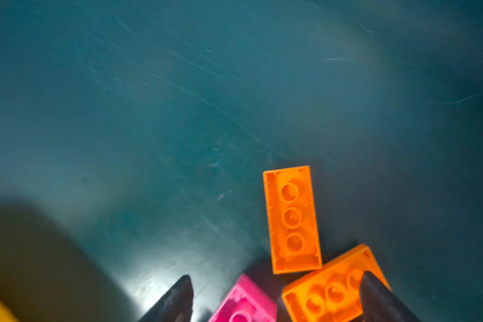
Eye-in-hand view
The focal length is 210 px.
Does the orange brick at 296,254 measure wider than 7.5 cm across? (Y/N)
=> N
